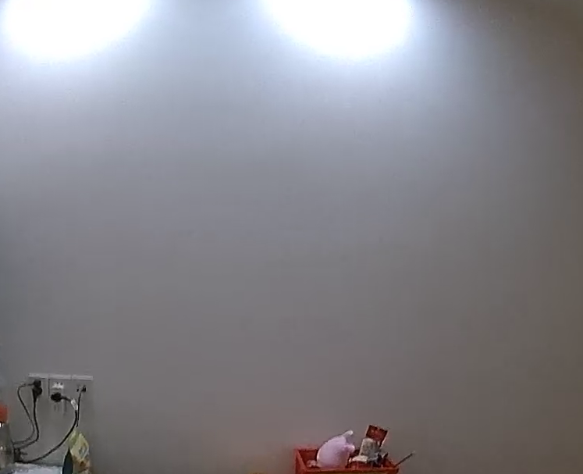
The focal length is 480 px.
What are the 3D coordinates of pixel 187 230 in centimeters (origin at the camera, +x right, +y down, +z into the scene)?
(-34.7, -2.4, 160.7)

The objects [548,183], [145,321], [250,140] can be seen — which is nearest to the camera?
[145,321]

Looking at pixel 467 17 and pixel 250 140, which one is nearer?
pixel 250 140

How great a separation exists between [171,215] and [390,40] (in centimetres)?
113.4

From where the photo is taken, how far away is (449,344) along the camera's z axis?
170.0 centimetres

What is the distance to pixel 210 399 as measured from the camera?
5.057ft

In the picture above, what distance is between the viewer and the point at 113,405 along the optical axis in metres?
1.488

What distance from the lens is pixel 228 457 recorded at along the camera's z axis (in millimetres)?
1523

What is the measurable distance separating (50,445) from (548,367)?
1982 millimetres

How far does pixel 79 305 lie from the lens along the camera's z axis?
4.982ft

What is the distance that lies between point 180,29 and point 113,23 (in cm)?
26.6

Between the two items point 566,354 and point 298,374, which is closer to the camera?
point 298,374

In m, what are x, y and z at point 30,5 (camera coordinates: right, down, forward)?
(-1.000, -1.055, 1.660)

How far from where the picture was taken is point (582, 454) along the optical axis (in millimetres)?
1754

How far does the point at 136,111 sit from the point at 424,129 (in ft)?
3.477

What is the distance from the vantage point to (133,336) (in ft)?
5.024

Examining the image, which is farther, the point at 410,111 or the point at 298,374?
the point at 410,111

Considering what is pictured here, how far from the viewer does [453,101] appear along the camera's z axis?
1.841 meters

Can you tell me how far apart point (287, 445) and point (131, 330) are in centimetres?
67.4

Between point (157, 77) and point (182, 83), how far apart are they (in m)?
0.095

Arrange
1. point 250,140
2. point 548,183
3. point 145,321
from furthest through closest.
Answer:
point 548,183
point 250,140
point 145,321

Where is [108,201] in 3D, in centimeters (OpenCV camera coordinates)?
(-62.0, -13.8, 158.2)

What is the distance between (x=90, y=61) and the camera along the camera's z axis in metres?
1.651
